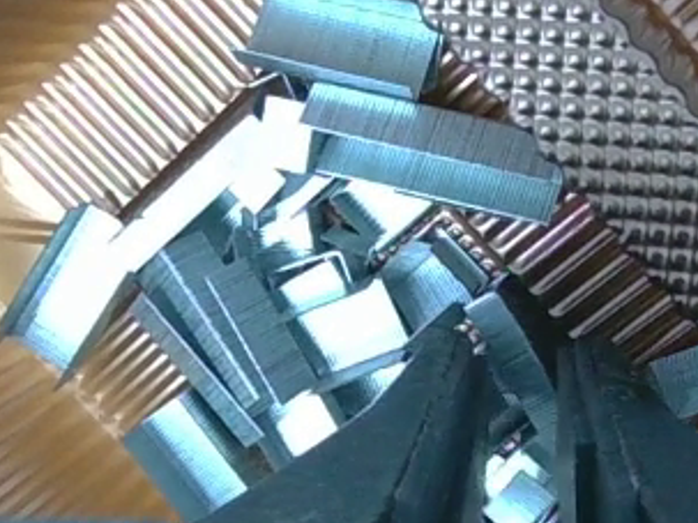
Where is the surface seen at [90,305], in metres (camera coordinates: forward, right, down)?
(0.170, -0.040, 0.007)

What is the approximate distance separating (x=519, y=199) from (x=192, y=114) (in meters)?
0.053

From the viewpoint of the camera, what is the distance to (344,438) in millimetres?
102

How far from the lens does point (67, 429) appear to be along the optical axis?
0.172 metres

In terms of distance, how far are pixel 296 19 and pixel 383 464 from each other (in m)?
0.078

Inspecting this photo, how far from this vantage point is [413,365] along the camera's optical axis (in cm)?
12.7

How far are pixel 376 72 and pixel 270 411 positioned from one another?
0.183 ft

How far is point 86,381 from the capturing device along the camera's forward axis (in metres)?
0.177

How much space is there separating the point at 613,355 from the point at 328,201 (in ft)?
0.169

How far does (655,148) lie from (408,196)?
0.055 meters

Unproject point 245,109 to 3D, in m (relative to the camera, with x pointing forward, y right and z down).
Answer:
(0.158, -0.015, -0.023)

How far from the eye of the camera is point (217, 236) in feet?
0.529

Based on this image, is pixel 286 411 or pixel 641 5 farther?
pixel 286 411

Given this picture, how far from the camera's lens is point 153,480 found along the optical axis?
174mm

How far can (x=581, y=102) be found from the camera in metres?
0.103

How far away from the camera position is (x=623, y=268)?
147mm

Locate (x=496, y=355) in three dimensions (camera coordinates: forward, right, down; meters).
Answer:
(0.151, 0.023, 0.014)

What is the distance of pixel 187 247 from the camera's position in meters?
0.161

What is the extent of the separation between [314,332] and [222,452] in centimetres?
2.5
